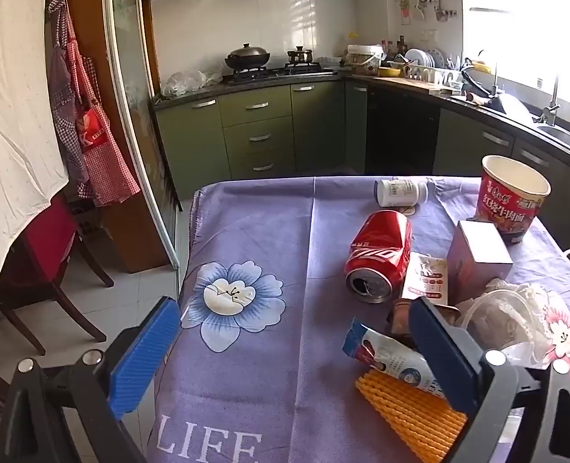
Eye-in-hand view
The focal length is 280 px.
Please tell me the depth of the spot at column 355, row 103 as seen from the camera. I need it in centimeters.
Roughly 163.6 cm.
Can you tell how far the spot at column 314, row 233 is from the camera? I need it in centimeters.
41.8 cm from the camera.
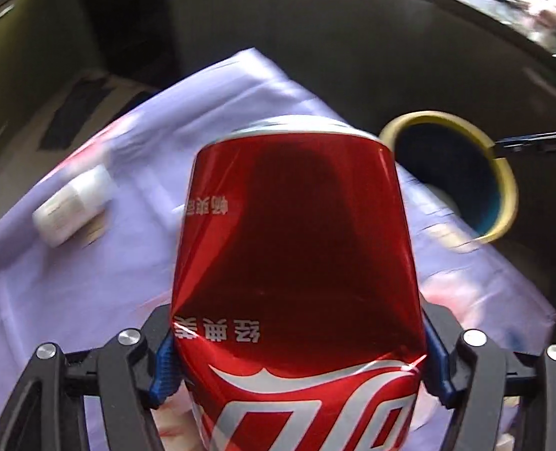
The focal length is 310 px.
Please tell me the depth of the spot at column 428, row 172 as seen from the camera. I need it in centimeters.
Roughly 53.4 cm.
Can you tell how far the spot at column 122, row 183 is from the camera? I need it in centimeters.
31.8 cm from the camera.
